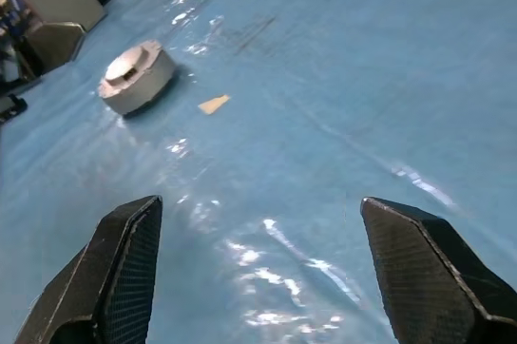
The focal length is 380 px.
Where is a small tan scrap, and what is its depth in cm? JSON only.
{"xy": [212, 105], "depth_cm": 33.5}
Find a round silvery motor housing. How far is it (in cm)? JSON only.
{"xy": [136, 77], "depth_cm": 37.1}
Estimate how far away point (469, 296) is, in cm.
6.2
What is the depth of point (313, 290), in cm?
18.6
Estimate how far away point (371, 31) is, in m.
0.286
